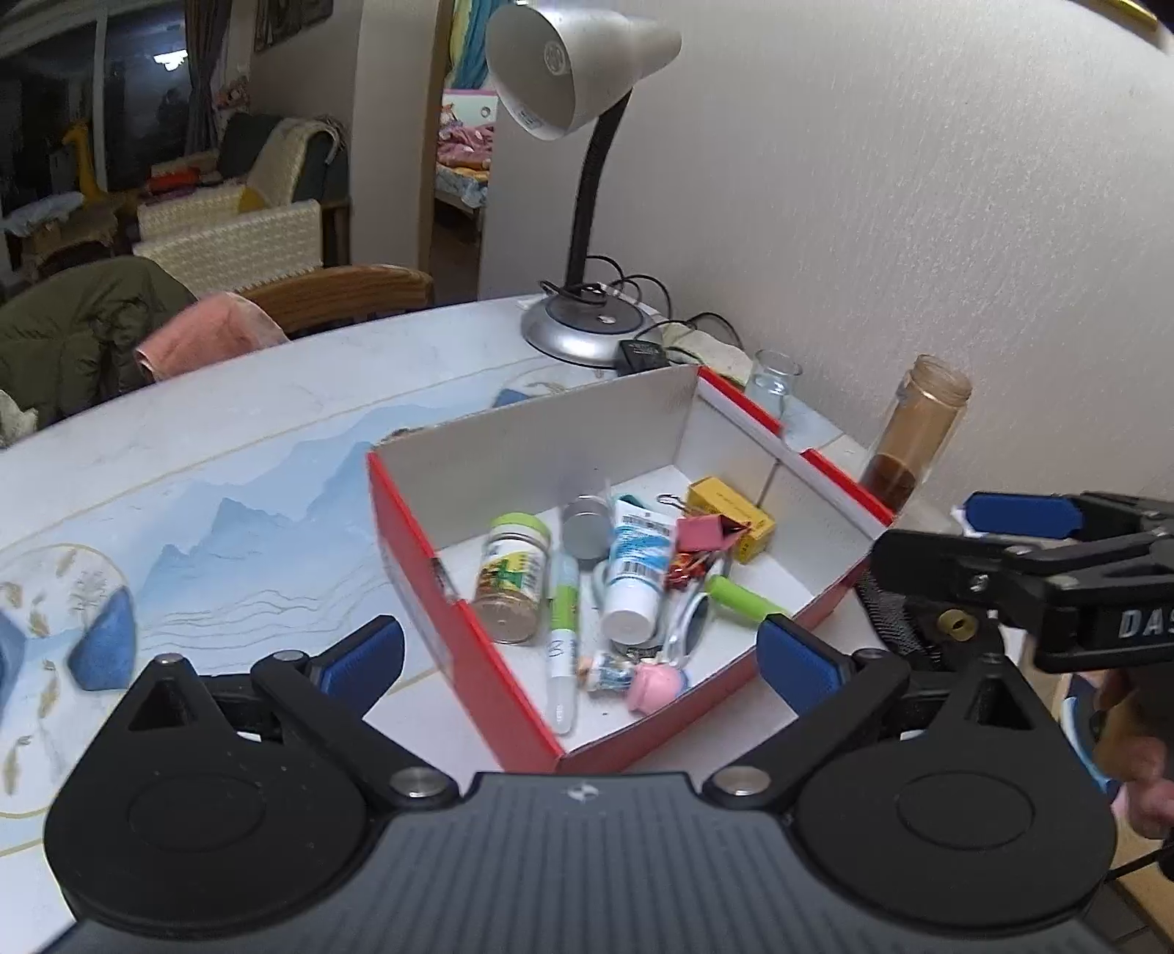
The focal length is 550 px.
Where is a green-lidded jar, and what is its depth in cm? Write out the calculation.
Location: (514, 577)
Edges: (478, 572), (544, 583)
Size in the image = sqrt((544 - 478)**2 + (583 - 572)**2) = 67 px
True size ~ 4.2 cm
Distance = focal length * true size / size in the image = 550 * 4.2 / 67 = 34.5 cm
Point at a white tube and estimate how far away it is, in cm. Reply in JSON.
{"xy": [635, 566], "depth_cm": 35.5}
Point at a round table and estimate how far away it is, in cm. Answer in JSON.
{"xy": [221, 456], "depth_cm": 43.4}
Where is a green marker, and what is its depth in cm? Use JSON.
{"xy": [745, 595], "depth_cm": 36.9}
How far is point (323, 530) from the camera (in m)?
0.394
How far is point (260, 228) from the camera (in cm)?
149.0
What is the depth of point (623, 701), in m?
0.328
